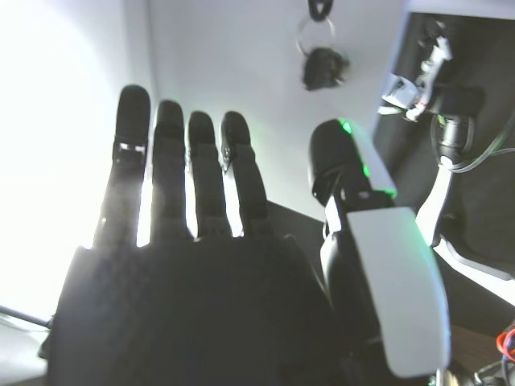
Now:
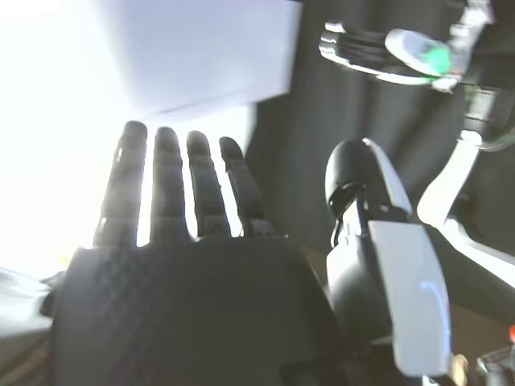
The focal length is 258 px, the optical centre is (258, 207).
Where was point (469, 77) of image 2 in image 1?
[431, 107]
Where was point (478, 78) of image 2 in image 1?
[438, 107]
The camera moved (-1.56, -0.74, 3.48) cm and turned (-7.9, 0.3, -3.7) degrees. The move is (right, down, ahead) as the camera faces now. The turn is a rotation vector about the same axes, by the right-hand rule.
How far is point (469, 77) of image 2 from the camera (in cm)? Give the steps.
In image 1: (431, 107)
Lens distortion: too large to triangulate
Depth: about 38.8 cm
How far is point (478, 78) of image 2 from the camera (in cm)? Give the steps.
In image 1: (438, 107)
Lens distortion: too large to triangulate
Depth: about 38.6 cm
